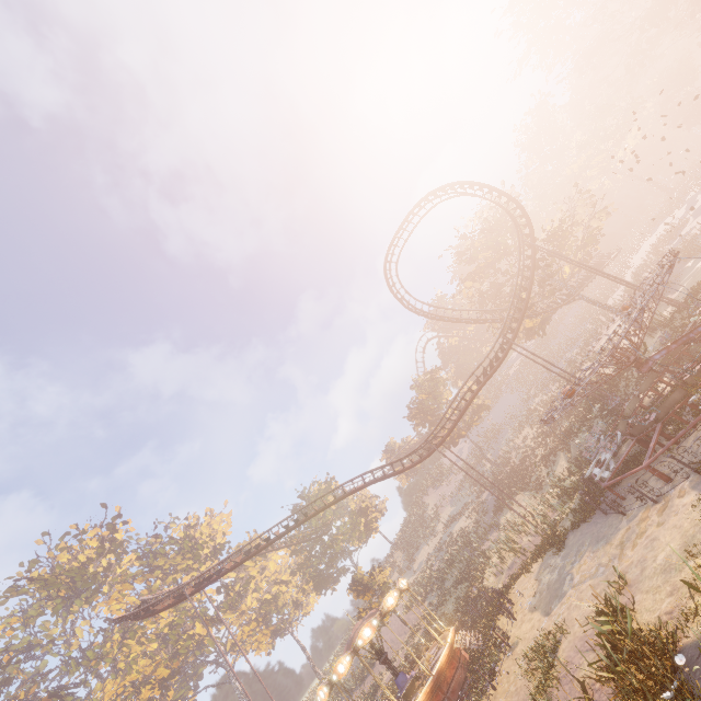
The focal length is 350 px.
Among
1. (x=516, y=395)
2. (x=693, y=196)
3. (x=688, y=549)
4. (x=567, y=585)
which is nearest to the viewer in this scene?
(x=688, y=549)

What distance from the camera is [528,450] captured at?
41125mm

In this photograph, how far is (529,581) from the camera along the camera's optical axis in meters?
19.2

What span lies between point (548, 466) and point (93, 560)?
60.6 meters

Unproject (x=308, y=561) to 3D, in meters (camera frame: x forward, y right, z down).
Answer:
(53.31, -6.41, 32.07)

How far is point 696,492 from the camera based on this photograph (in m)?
10.7

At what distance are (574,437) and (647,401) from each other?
347 inches

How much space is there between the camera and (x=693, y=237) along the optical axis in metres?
35.8

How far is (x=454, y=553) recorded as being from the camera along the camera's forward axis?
39719 mm

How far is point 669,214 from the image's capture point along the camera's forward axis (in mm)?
50750

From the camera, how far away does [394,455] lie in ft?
236

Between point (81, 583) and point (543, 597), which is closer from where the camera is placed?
point (543, 597)

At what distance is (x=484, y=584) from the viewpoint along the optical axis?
25766 mm

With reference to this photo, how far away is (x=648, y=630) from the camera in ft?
25.7

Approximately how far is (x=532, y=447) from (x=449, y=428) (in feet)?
57.7

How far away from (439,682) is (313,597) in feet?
160

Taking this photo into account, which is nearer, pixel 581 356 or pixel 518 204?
pixel 518 204

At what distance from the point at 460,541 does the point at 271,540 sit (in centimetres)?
2186

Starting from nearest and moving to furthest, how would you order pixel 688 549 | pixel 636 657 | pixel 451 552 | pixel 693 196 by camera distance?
pixel 636 657, pixel 688 549, pixel 451 552, pixel 693 196

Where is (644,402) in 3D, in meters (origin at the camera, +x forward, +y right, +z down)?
(22.30, 18.71, 3.31)

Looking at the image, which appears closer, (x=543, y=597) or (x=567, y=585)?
(x=567, y=585)

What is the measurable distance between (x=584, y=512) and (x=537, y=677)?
9.64m

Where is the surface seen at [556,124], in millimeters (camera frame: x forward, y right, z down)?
(58969, 34736, -38053)
